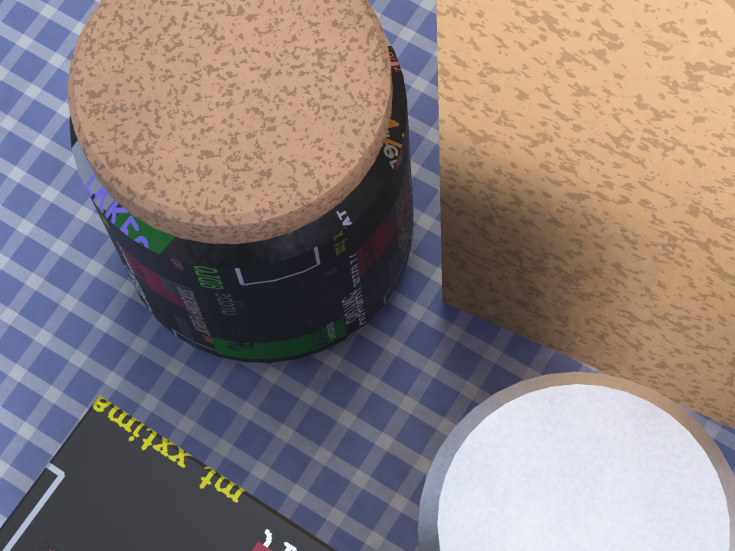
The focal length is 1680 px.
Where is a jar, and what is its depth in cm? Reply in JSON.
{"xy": [247, 165], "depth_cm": 39.3}
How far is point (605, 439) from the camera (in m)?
0.340
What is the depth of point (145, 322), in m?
0.485
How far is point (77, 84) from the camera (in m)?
0.403
